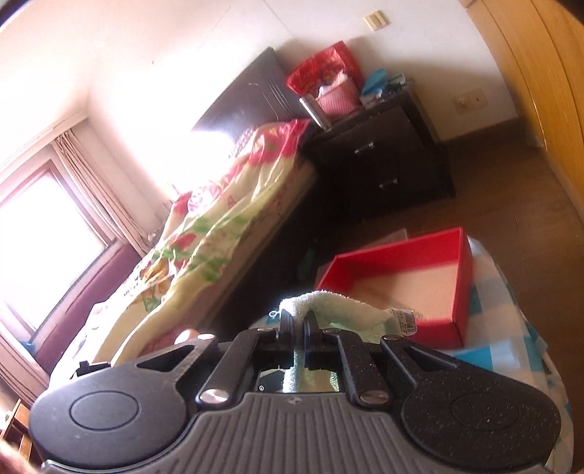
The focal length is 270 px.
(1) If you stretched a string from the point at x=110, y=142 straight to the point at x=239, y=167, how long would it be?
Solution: 2.25 m
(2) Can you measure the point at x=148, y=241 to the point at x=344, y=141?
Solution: 2.44 m
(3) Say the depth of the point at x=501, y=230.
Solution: 0.70 m
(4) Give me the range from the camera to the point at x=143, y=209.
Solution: 2.76 m
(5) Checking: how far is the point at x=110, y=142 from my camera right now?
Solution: 2.43 m
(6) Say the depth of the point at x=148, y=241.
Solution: 2.67 m
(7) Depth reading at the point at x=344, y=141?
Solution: 1.06 m
